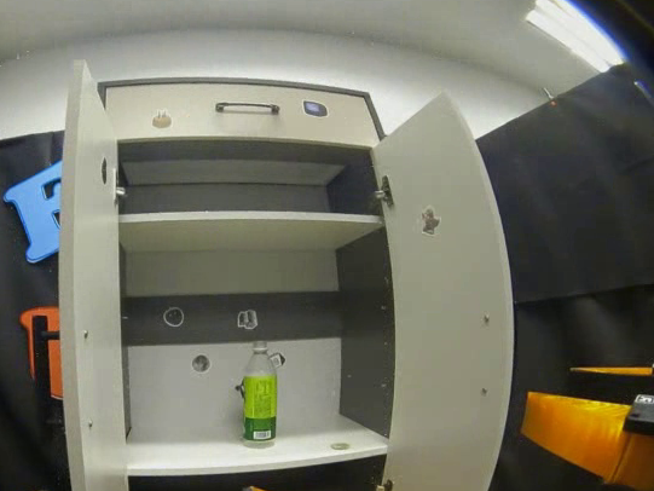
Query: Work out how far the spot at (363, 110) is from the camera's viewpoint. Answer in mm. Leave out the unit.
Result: 741
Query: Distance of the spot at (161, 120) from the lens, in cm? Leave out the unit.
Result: 58.3
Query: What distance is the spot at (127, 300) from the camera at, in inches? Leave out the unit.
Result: 27.1
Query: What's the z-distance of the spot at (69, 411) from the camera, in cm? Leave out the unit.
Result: 22.8
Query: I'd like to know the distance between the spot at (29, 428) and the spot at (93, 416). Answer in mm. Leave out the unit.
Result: 827
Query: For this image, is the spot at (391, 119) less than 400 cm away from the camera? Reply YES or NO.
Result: YES
